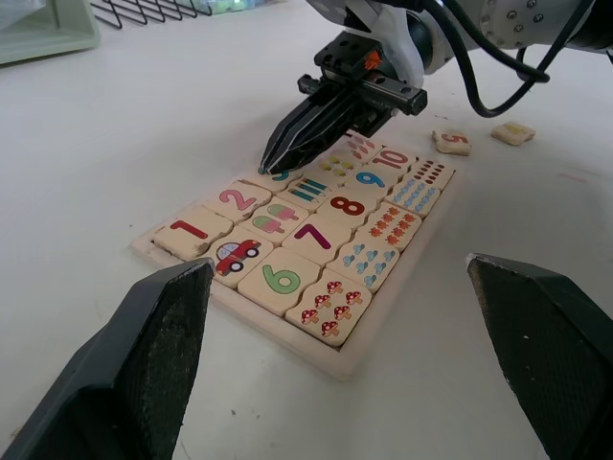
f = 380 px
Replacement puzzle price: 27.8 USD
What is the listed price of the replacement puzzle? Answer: 27.8 USD
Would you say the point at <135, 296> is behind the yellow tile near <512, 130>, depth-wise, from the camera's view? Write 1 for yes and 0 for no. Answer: 0
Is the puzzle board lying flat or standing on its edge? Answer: Lying flat
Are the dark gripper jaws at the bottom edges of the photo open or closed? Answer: The gripper is open, with its two jaws wide apart.
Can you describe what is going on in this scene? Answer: A wooden number puzzle with wavy-edged tiles sits on a white table, and a second robot arm is reaching over its far side with a black gripper. The tiles show coloured numbers and pictures such as a red car and mushrooms. Two loose pieces lie on the table beyond the puzzle, and part of a pale green tray is visible at the upper left.
